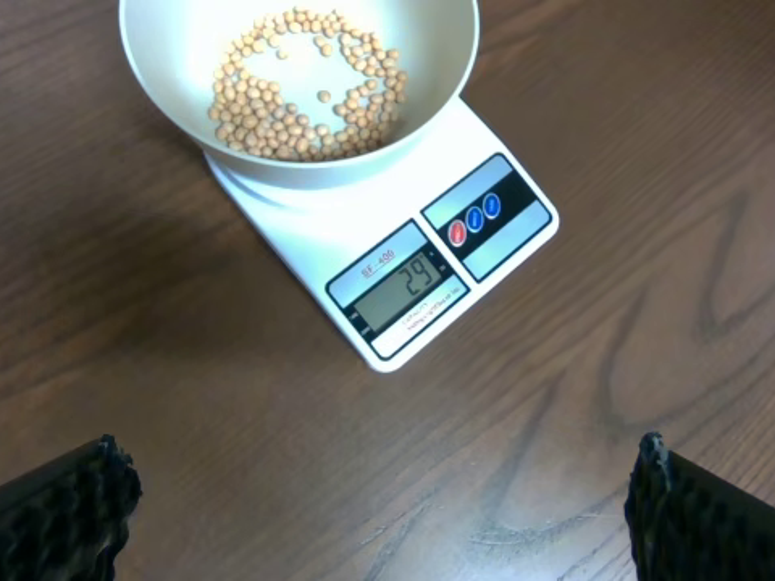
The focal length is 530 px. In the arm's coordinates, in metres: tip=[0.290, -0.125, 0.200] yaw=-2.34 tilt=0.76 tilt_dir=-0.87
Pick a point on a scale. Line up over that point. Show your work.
Scale: pixel (402, 242)
Going straight down, the gripper lands at: (350, 458)
Gap right in the picture ≈ 0.026 m
Gap up in the picture ≈ 0.121 m
Picture right, in the arm's axes = (cos(yaw), sin(yaw)) = (cos(-2.34), sin(-2.34)) = (-0.696, -0.718)
Picture up, in the arm's axes = (-sin(yaw), cos(yaw)) = (0.718, -0.696)
Move = gap right × picture right + gap up × picture up = 0.026 × (-0.696, -0.718) + 0.121 × (0.718, -0.696) = (0.069, -0.103) m
Goal = tip + move = (0.290, -0.125) + (0.069, -0.103) = (0.359, -0.228) m
Distance to move = √(0.069² + (-0.103)²) = 0.124 m
Already lined up (within 0.02 m)? 0.124 ≥ 0.02, so no
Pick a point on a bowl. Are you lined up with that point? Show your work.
Bowl: pixel (180, 33)
Going straight down, the gripper lands at: (350, 458)
Gap right in the picture ≈ -0.098 m
Gap up in the picture ≈ 0.214 m
Picture right, in the arm's axes = (cos(yaw), sin(yaw)) = (cos(-2.34), sin(-2.34)) = (-0.696, -0.718)
Picture up, in the arm's axes = (-sin(yaw), cos(yaw)) = (0.718, -0.696)
Move = gap right × picture right + gap up × picture up = -0.098 × (-0.696, -0.718) + 0.214 × (0.718, -0.696) = (0.222, -0.079) m
Goal = tip + move = (0.290, -0.125) + (0.222, -0.079) = (0.512, -0.204) m
Distance to move = √(0.222² + (-0.079)²) = 0.236 m
Lined up (within 0.02 m)? 0.236 ≥ 0.02, so no
